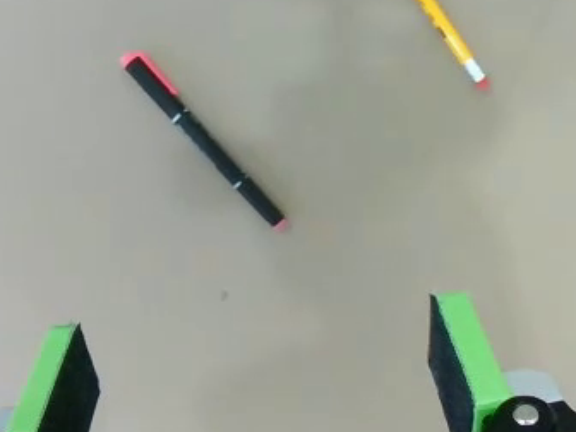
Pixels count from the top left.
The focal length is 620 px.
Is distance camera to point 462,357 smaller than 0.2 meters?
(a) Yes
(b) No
(a) Yes
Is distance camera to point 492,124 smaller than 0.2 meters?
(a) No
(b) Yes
(a) No
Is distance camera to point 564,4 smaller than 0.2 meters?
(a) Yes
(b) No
(b) No
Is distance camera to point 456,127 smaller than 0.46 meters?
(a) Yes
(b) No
(a) Yes
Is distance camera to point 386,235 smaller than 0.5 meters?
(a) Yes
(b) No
(a) Yes
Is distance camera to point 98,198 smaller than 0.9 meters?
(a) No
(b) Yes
(b) Yes
